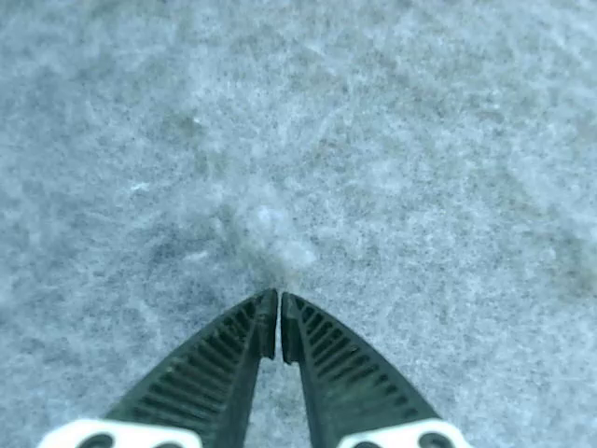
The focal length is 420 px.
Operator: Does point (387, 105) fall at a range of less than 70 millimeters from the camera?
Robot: No
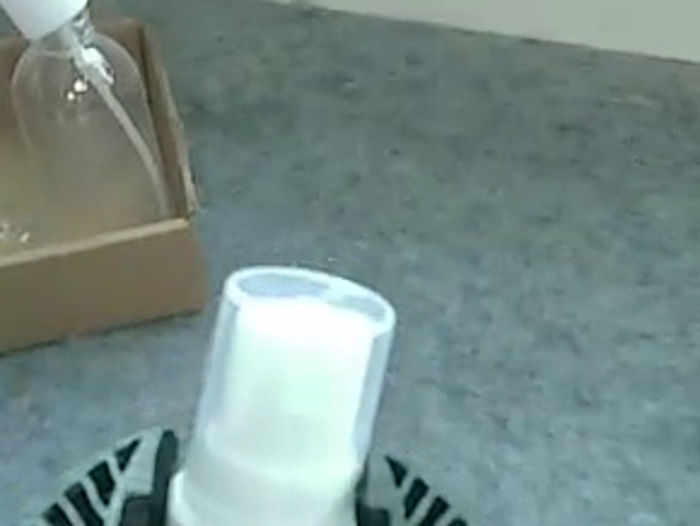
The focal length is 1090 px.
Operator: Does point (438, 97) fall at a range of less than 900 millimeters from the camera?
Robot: Yes
